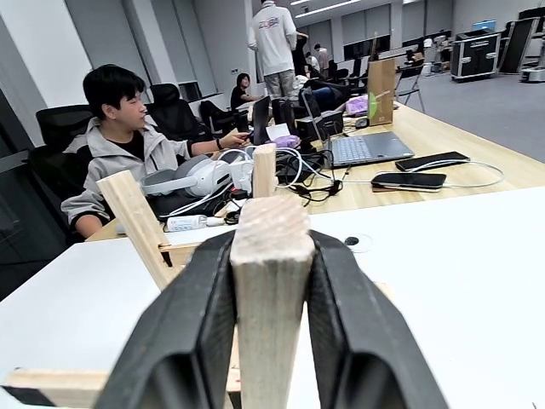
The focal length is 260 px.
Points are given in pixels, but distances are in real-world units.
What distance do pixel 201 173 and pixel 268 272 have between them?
0.66 m

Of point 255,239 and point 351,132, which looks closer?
point 255,239

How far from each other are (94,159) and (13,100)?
1046 millimetres

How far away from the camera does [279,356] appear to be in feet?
0.31

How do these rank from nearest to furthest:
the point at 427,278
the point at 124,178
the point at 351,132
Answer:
the point at 124,178 → the point at 427,278 → the point at 351,132

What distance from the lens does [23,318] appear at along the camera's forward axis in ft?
1.42

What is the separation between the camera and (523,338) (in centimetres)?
25.6

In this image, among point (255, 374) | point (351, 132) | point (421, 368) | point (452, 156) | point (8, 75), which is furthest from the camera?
point (8, 75)

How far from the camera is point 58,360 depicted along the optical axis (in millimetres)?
348

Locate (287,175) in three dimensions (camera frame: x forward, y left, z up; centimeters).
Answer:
(73.4, -4.4, 12.6)

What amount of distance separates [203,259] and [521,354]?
33.4cm

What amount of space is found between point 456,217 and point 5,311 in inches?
31.73

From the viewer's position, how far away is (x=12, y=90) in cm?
136.2

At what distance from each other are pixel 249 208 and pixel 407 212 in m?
0.46

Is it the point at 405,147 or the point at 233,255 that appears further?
the point at 405,147

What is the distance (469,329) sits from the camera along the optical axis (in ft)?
0.91

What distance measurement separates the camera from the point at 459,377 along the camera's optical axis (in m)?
0.24

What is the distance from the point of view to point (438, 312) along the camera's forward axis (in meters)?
0.30

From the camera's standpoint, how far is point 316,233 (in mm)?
85

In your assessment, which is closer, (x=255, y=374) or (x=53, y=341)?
(x=255, y=374)

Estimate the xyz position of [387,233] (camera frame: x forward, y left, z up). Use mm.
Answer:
(435, -193, -23)

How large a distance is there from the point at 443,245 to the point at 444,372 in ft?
0.65

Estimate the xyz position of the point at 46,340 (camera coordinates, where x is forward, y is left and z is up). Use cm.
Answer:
(38.2, 33.6, -18.0)
